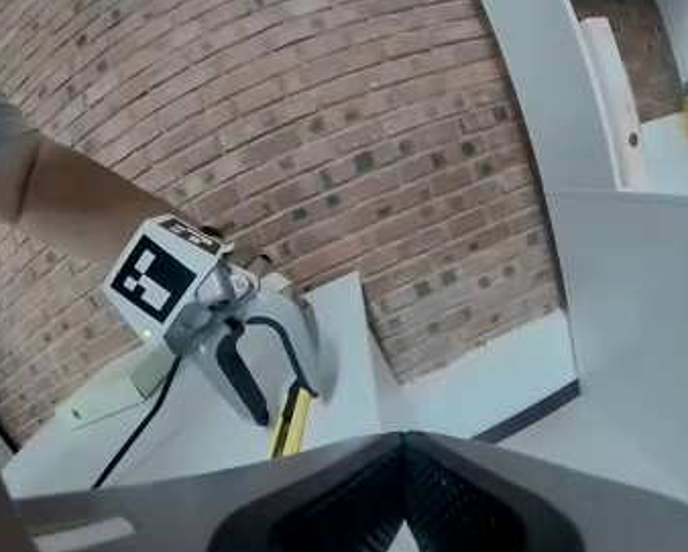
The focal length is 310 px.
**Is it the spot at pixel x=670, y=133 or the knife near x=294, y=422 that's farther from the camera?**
spot at pixel x=670, y=133

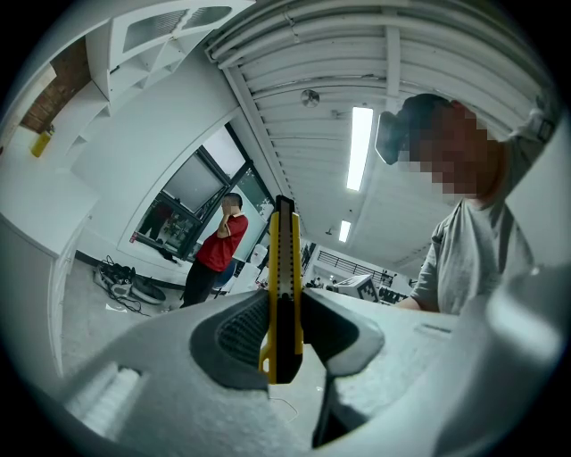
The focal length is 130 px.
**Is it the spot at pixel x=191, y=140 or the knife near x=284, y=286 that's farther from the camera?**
spot at pixel x=191, y=140

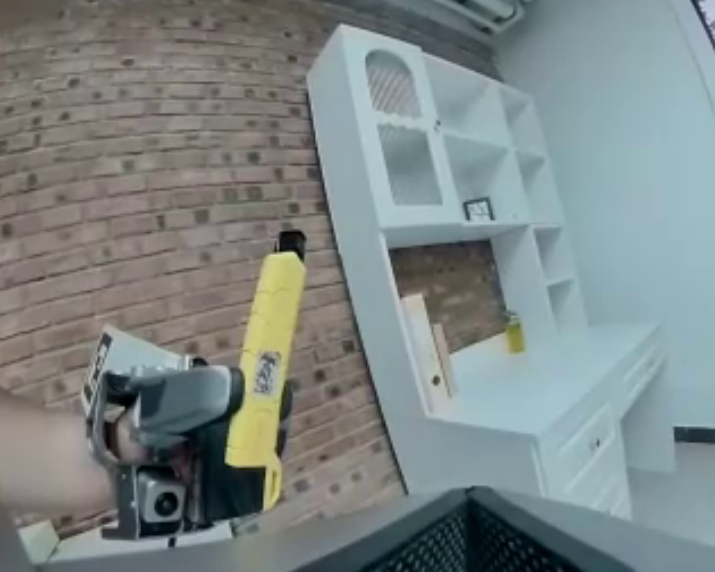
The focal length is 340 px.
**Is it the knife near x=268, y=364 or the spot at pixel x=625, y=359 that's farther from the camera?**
spot at pixel x=625, y=359

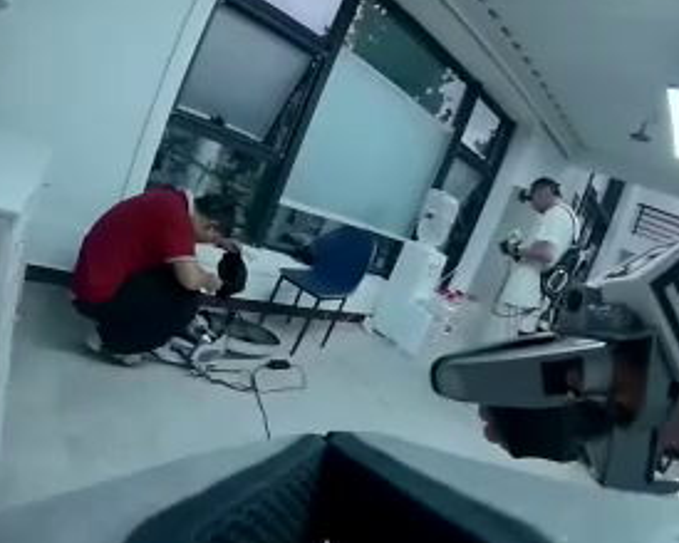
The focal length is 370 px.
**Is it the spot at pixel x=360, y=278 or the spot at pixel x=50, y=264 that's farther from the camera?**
spot at pixel x=360, y=278

